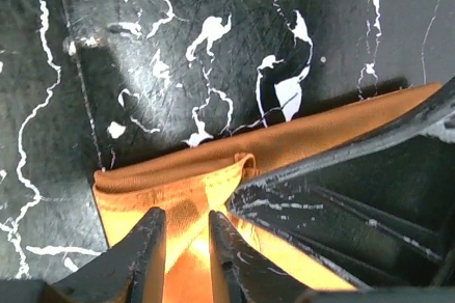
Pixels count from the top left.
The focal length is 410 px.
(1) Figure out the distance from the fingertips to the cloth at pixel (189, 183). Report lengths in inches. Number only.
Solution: 0.6
